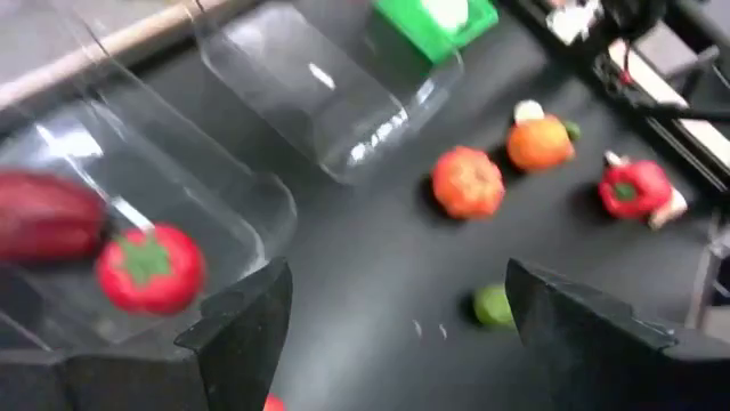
Which is nearer the gripper: the red fruit at (51, 209), or the red toy tomato at (151, 264)? -> The red toy tomato
